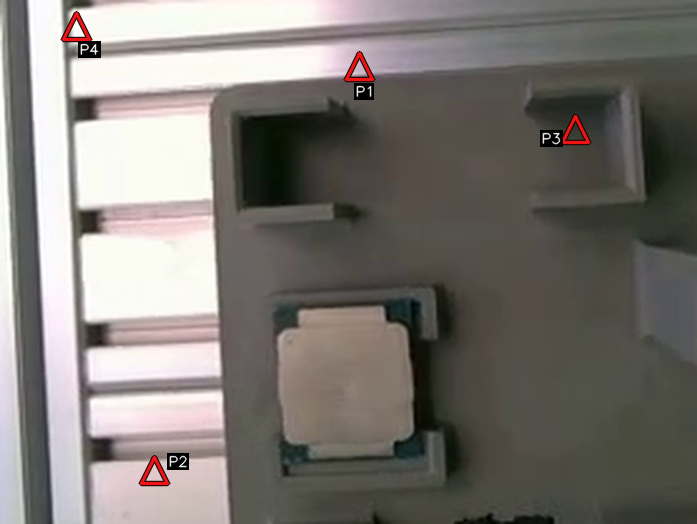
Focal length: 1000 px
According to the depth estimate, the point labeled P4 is 35.6 cm from the camera.
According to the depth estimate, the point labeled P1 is 34.4 cm from the camera.
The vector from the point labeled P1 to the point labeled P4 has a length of 10.2 cm.
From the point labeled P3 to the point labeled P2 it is 18.8 cm.
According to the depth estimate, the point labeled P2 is 36.1 cm from the camera.
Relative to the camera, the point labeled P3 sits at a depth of 32.9 cm.
